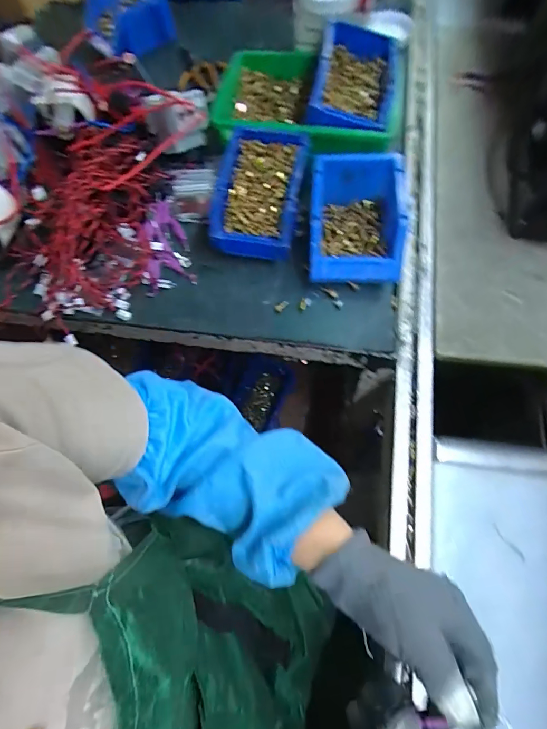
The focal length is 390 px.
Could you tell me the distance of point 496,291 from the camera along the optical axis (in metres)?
0.494

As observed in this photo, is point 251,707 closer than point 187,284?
Yes

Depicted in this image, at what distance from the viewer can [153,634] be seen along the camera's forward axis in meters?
0.220

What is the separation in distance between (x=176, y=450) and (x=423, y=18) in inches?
43.24

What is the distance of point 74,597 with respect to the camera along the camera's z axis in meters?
0.183

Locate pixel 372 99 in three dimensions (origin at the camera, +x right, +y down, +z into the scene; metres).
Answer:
(0.140, -0.376, 0.574)

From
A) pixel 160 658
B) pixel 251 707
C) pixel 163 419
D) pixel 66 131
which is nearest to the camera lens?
pixel 160 658

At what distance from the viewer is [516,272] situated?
511 mm

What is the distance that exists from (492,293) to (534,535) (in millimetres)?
282

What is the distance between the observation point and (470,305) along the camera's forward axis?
463 mm

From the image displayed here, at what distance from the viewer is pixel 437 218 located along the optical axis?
1.896 ft

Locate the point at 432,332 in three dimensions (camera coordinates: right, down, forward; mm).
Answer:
(195, -38, 482)

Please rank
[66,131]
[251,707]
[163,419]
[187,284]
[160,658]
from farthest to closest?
[66,131] > [187,284] > [251,707] > [163,419] > [160,658]

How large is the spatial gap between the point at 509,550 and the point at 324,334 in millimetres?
292

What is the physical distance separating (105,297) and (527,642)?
0.573m

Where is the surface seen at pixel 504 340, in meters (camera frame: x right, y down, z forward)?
(0.267, -0.027, 0.453)

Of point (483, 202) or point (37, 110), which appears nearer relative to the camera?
point (37, 110)

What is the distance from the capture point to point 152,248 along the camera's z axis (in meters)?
0.524

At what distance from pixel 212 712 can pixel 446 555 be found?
266mm

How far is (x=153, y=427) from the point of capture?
29.5cm

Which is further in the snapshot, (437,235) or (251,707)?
(437,235)

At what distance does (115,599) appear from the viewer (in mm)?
206

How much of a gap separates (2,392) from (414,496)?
375 millimetres
